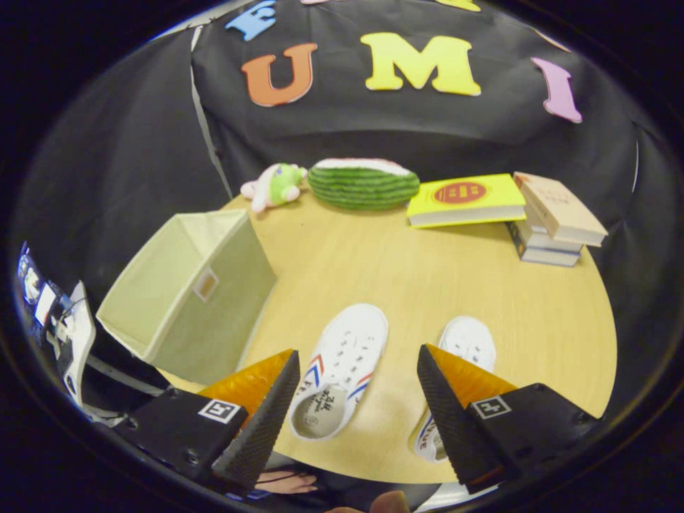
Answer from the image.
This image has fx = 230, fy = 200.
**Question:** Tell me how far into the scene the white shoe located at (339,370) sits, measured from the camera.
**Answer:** About 23.3 cm from the camera.

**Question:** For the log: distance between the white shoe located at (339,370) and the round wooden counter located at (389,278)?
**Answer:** My estimate is 22.2 cm.

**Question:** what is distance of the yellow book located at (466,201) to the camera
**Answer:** About 43.0 cm.

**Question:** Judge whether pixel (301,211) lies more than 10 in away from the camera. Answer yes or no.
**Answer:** Yes.

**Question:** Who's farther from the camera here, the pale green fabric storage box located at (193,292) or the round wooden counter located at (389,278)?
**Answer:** Looks like the round wooden counter.

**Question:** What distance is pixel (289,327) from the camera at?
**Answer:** It's about 36.3 cm away.

